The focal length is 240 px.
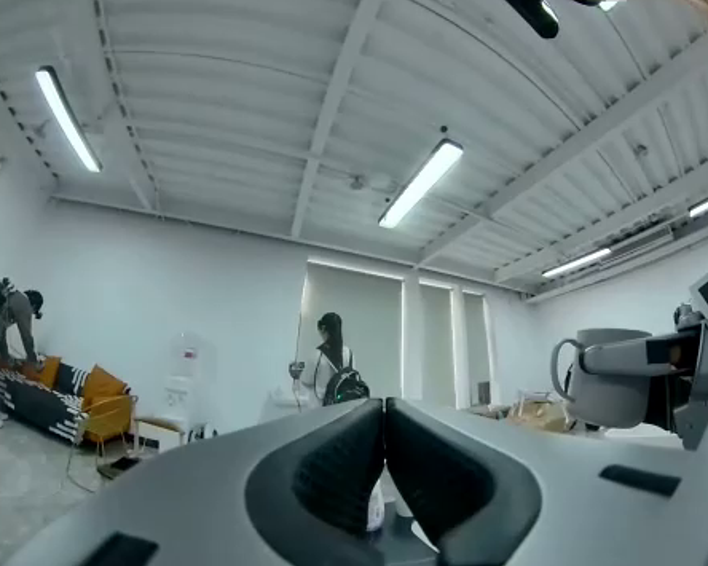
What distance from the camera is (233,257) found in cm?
335.3

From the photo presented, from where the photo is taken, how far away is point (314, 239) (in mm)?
3596

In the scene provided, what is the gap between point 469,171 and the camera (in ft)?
7.49

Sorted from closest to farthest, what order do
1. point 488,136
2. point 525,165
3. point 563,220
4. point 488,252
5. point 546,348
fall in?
point 488,136, point 525,165, point 563,220, point 488,252, point 546,348

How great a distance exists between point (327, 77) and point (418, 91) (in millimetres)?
723

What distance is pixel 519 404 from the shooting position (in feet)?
9.14

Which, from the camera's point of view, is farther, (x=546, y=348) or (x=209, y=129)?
(x=546, y=348)

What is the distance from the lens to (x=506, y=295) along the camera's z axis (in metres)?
4.89

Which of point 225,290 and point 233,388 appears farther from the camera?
point 225,290

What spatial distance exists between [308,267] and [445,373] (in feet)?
9.93

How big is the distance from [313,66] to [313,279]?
109.57 inches

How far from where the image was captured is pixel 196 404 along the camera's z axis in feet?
8.23

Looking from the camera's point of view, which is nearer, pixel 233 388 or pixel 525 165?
pixel 525 165

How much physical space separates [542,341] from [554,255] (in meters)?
2.55

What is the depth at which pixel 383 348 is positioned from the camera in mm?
3796

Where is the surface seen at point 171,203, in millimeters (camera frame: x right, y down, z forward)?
(-2681, -1140, 3047)

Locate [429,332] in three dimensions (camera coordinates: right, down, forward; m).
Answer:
(1.346, 0.896, 4.114)

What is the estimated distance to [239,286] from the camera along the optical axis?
3.27 meters

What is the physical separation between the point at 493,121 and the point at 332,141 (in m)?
1.51

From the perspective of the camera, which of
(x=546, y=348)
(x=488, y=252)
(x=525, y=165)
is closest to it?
(x=525, y=165)

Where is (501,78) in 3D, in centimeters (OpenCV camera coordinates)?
(108.5, -159.7, 130.4)

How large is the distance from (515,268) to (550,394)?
2.48 meters

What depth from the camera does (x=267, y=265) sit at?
3.48m
